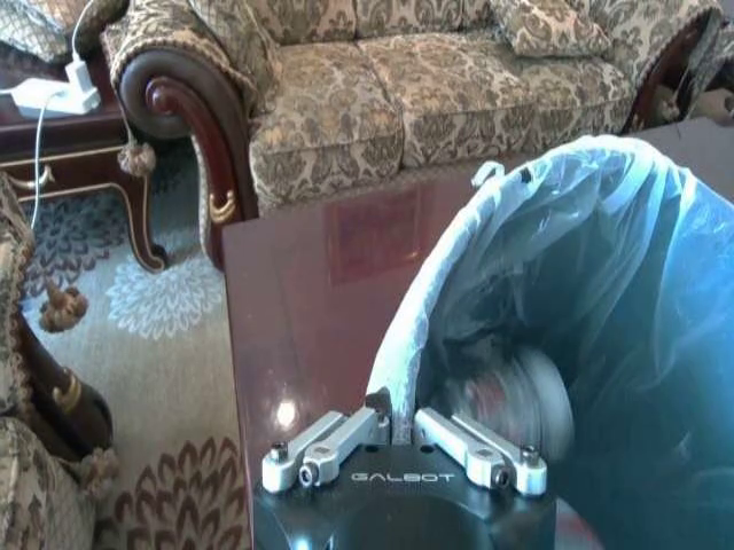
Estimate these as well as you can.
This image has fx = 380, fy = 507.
[request] Which is at a greater distance from the camera, the point at (36, 495) or the point at (91, 362)?
Options: the point at (91, 362) | the point at (36, 495)
[reply] the point at (91, 362)
[request] Which is at a greater distance from the camera, the point at (149, 116) or the point at (337, 83)?
Options: the point at (337, 83) | the point at (149, 116)
[reply] the point at (337, 83)
[request] From where this photo was taken, how far away is the point at (147, 206)?
Options: 9.50 meters | 4.85 meters | 2.48 meters | 1.26 meters
[reply] 1.26 meters
[request] Depth of the point at (455, 142) from the viewer?
Options: 1.37 meters | 0.97 meters | 0.69 meters
[reply] 1.37 meters
[request] Give me the range from the camera to the point at (359, 108).
Options: 1.27 meters | 2.24 meters
[reply] 1.27 meters
